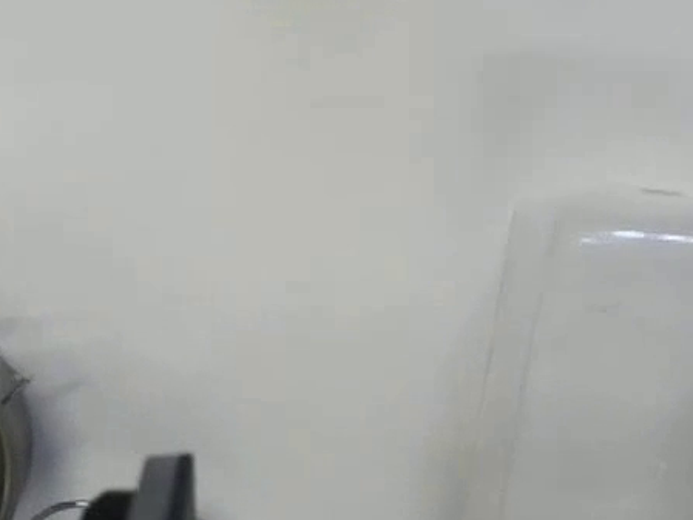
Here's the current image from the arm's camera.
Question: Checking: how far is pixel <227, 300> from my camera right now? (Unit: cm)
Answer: 39.3 centimetres from the camera.

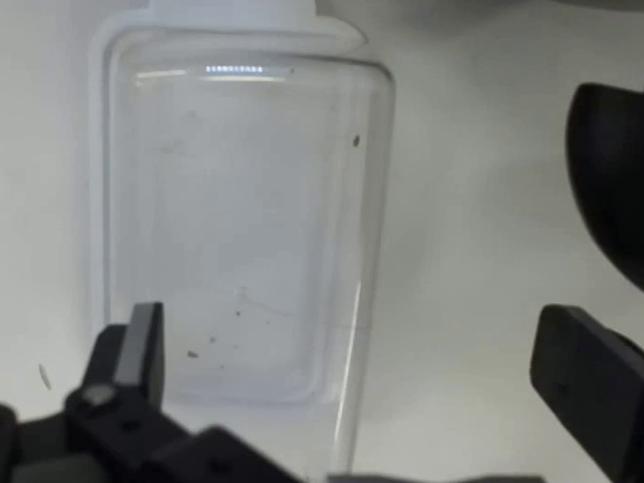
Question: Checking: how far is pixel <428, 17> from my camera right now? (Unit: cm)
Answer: 25.9 centimetres from the camera.

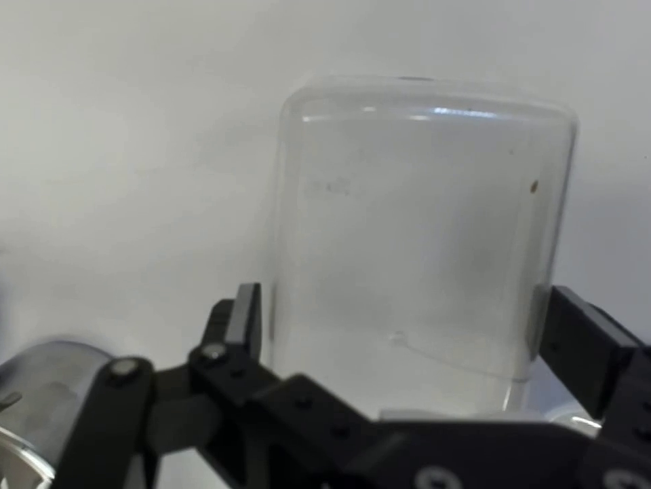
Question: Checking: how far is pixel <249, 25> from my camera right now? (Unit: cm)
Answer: 19.3 centimetres from the camera.

